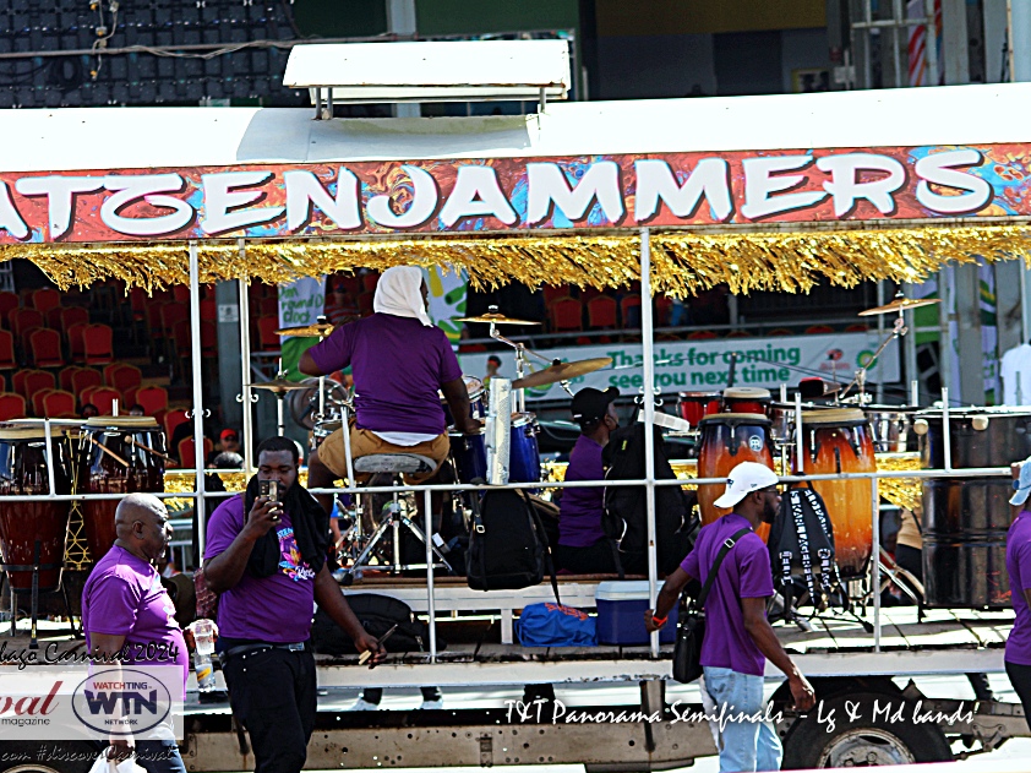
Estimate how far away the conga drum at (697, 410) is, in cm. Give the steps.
Opposite edges: (678, 408), (721, 408)
True span ≈ 29.2 cm
Span in the image = 721 - 678 = 43 px
Focal length ≈ 2670 px
Depth = focal length × true span / span in the image = 2670 × 29.2 / 43 = 1813.1 cm
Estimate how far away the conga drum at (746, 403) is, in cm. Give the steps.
Opposite edges: (722, 397), (771, 401)
True span ≈ 27.5 cm
Span in the image = √((771 - 722)² + (401 - 397)²) = 49 px
Depth = focal length × true span / span in the image = 2670 × 27.5 / 49 = 1498.5 cm
